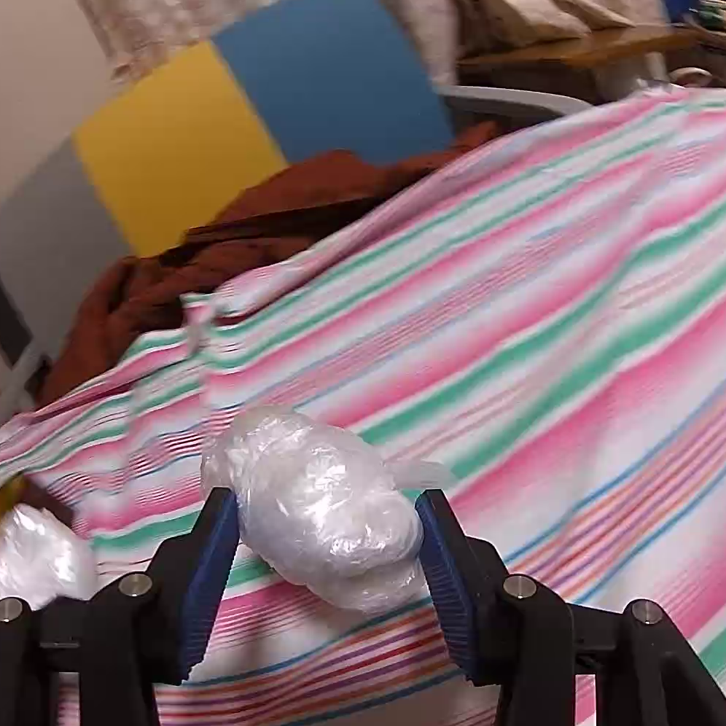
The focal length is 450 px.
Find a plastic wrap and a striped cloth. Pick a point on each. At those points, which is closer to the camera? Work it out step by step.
Plastic wrap: pixel (325, 516), depth: about 9.9 cm
Striped cloth: pixel (641, 315), depth: about 19.2 cm
Compare the depths: 9.9 < 19.2
Closer to the camera: plastic wrap
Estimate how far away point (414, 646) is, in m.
0.137
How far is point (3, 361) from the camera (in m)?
1.263
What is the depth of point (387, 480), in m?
0.109
